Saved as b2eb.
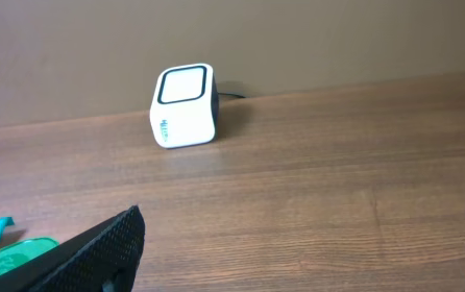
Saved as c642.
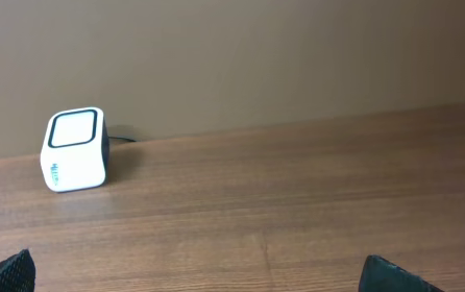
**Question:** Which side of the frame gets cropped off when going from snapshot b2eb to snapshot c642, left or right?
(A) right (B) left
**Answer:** (B)

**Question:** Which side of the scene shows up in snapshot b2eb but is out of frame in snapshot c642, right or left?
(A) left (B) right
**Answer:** (A)

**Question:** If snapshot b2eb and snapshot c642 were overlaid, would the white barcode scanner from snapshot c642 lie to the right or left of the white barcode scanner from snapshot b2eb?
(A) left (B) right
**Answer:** (A)

